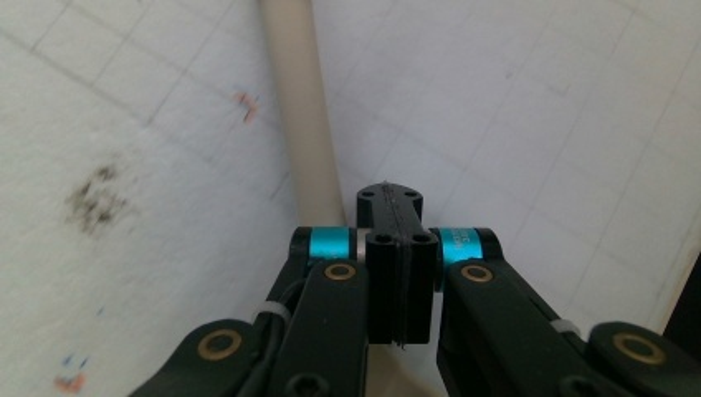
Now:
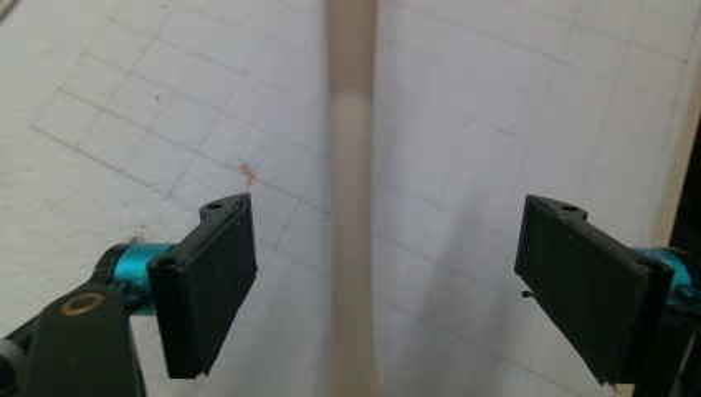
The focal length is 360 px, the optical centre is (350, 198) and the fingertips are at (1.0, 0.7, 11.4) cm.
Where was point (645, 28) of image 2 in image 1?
out of view
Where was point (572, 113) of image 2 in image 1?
[638, 77]
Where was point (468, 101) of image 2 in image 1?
[518, 48]
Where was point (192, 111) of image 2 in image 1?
[182, 21]
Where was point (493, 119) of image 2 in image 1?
[544, 73]
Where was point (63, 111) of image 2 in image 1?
[17, 1]
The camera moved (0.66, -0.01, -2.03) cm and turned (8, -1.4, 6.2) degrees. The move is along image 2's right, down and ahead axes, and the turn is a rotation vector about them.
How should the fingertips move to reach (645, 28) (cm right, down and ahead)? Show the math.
Same point in image 1: out of view, so can't triangulate
Depth ≈ 15.2 cm
Right of the camera = (x - centre x) · depth / focal length = (645 - 350) · 15.2 / 360 = 12.5 cm
Down from the camera = (y - centre y) · depth / focal length = (28 - 198) · 15.2 / 360 = -7.2 cm
From the fingertips = (right, down, depth) - fingertips = (12.5, -7.2, 15.2) - (1.0, 0.7, 11.4) = (11.5, -7.9, 3.8) cm
Would the fingertips close on that exact spot? no
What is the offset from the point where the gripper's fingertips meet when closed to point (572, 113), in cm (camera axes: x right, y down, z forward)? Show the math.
Same point in image 1: (638, 77)
Lens distortion: small
Without the rotation = (638, 77) rotated by (-8, 1.4, -6.2) degrees = (628, 99)
Parallax in x = 628 - 572 = 56 px
Pixels from centre = 628 - 350 = 278 px
Depth = (focal length · move right - pixels from centre · move ahead) / parallax = (360 · 0.66 - 278 · (-2.03)) / 56 = (237.6 - (-564.34)) / 56 = 801.94 / 56 = 14.3 cm
Right of the camera = (x - centre x) · depth / focal length = (572 - 350) · 14.3 / 360 = 8.8 cm
Down from the camera = (y - centre y) · depth / focal length = (113 - 198) · 14.3 / 360 = -3.4 cm
From the fingertips = (right, down, depth) - fingertips = (8.8, -3.4, 14.3) - (1.0, 0.7, 11.4) = (7.8, -4.1, 2.9) cm
Would the fingertips close on that exact spot? no
